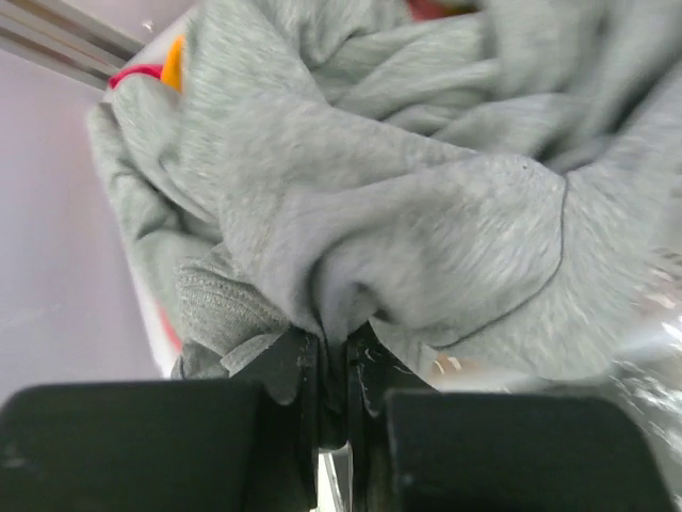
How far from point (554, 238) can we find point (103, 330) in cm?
25.6

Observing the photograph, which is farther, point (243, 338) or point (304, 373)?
point (243, 338)

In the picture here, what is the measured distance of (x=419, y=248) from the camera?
0.115m

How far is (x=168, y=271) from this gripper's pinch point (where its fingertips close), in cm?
9.3

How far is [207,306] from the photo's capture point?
133 mm

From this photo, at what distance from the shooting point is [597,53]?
0.144 metres

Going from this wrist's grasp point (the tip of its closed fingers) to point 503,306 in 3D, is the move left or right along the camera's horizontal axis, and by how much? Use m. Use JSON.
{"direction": "right", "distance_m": 0.049}

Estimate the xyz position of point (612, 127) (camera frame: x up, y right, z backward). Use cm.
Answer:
(4.4, 8.9, -13.6)

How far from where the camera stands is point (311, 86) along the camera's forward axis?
145 mm

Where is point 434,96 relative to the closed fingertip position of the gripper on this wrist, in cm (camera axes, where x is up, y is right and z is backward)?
(8.0, 3.6, -0.4)

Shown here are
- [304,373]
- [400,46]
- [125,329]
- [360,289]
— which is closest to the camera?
[304,373]

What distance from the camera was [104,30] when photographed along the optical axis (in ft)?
0.911

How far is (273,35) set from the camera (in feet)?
0.457

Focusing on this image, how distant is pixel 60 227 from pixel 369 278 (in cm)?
22.5

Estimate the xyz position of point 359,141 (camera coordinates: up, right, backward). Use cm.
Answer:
(3.5, 0.5, -12.2)

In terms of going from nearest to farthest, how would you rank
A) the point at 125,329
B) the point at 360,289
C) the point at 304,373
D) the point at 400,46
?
1. the point at 304,373
2. the point at 360,289
3. the point at 400,46
4. the point at 125,329

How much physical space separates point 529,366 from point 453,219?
0.181ft

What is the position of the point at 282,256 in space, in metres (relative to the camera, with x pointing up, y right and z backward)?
(0.001, -0.016, -0.114)

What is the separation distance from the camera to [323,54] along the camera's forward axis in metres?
0.153

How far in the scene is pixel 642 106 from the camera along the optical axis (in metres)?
0.134

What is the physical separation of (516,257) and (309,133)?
0.070 metres

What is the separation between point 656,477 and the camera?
3.0 cm

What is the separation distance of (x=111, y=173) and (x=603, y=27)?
0.724 ft

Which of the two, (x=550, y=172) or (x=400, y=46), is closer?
(x=550, y=172)

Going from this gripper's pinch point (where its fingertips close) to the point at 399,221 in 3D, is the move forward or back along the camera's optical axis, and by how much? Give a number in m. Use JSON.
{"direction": "back", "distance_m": 0.035}

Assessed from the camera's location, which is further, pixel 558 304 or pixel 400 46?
pixel 400 46

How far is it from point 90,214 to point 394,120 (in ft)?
0.713
